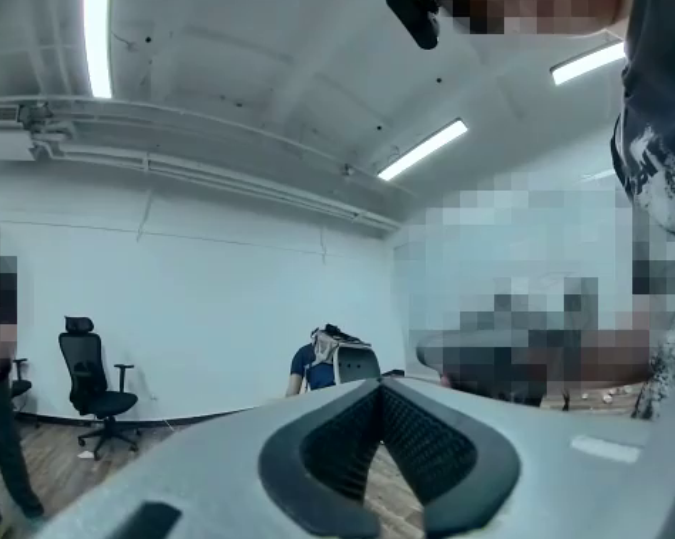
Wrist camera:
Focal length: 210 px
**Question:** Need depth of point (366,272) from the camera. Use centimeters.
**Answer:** It's 397.9 cm away.

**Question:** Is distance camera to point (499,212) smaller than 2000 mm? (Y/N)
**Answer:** N.

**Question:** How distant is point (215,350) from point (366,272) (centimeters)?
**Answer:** Approximately 275.0 cm.

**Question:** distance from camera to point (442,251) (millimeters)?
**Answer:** About 3336 mm.

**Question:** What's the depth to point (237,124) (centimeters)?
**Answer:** 203.1 cm, roughly.

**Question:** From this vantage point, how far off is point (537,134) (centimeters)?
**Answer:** The depth is 204.6 cm.

